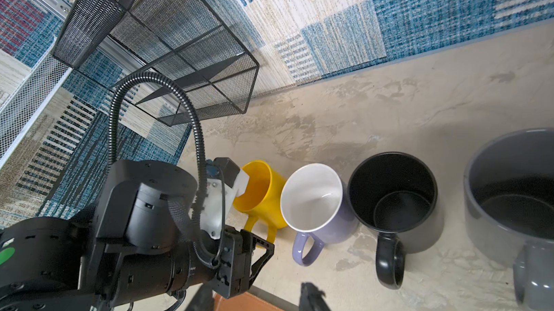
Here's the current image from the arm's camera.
For a person facing the camera, which one is on their right, the grey mug @ (525, 181) or the black mug @ (391, 188)?

the black mug

With a horizontal ruler's zero at the left edge of the photo, which has the smaller reading, the lavender mug @ (316, 209) or the grey mug @ (525, 181)?

the lavender mug

In a depth map from this camera where larger values mean farther, would the lavender mug @ (316, 209) have a smaller value than the grey mug @ (525, 181)?

no

